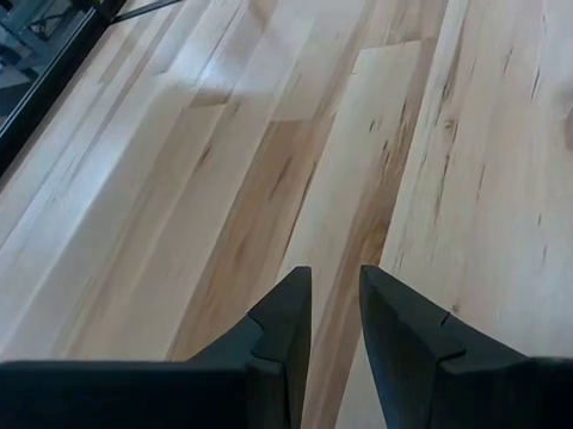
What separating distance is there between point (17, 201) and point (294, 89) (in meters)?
0.275

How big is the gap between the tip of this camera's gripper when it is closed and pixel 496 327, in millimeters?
54

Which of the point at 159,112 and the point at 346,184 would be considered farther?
the point at 159,112

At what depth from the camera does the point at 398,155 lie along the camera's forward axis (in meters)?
0.170

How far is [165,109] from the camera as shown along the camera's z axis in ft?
0.981

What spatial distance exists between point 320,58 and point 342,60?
0.055 ft

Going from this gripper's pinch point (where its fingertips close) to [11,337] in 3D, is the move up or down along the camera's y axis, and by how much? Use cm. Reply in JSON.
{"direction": "down", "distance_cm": 5.8}

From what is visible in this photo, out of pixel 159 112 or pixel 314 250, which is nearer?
pixel 314 250

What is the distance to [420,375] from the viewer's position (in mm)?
64

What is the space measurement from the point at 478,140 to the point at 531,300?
68 millimetres

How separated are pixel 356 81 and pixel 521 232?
0.391 feet

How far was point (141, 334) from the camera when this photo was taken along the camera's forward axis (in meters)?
0.194

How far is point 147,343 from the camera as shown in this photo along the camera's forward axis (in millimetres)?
188

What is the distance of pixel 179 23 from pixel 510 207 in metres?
0.347

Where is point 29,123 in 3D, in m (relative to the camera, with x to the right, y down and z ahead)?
(-0.269, -0.096, 0.415)

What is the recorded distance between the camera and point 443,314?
2.88 inches

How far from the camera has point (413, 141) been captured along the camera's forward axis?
169 mm

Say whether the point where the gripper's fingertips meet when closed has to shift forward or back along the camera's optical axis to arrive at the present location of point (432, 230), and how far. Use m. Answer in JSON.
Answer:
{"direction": "forward", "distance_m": 0.035}

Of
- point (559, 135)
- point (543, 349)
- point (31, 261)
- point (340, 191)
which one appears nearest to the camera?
point (543, 349)

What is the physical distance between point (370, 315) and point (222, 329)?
9.7cm

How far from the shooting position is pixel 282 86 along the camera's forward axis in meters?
0.239

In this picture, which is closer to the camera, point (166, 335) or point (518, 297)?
point (518, 297)

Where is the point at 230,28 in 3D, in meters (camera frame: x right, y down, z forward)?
(-0.044, -0.150, 0.313)

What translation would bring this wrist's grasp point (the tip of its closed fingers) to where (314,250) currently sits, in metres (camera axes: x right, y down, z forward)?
(-0.003, -0.004, 0.058)

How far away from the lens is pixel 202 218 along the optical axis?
0.702ft

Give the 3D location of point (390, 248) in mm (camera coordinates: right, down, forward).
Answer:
(41, 13, 149)

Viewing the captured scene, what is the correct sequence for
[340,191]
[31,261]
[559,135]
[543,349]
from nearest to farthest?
[543,349] < [559,135] < [340,191] < [31,261]
